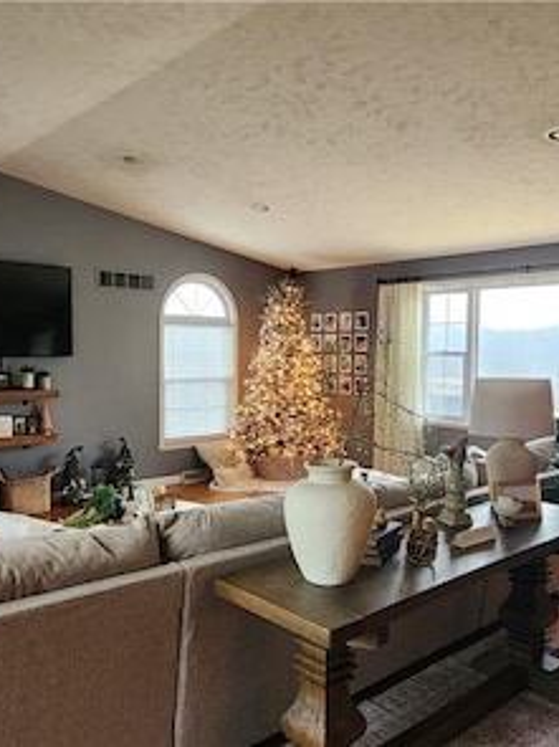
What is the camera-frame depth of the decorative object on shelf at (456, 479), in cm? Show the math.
Opposite edges: (452, 443), (455, 532)
Real span parallel to the image plane ≈ 32.3 cm
Span in the image = √((455 - 452)² + (532 - 443)²) = 89 px
Focal length ≈ 680 px
Depth = focal length · real span / span in the image = 680 · 32.3 / 89 = 246.8 cm
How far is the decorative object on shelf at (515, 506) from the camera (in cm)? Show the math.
Opposite edges: (490, 503), (541, 503)
Real span parallel to the image plane ≈ 19.9 cm
Span in the image = 541 - 490 = 51 px
Depth = focal length · real span / span in the image = 680 · 19.9 / 51 = 265.3 cm
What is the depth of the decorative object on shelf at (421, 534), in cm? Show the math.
Opposite edges: (424, 503), (418, 566)
Real span parallel to the image plane ≈ 20.1 cm
Span in the image = √((424 - 418)² + (566 - 503)²) = 63 px
Depth = focal length · real span / span in the image = 680 · 20.1 / 63 = 217.0 cm
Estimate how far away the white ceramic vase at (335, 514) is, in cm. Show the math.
Opposite edges: (329, 458), (329, 587)
Real span parallel to the image plane ≈ 35.4 cm
Span in the image = 587 - 458 = 129 px
Depth = focal length · real span / span in the image = 680 · 35.4 / 129 = 186.6 cm
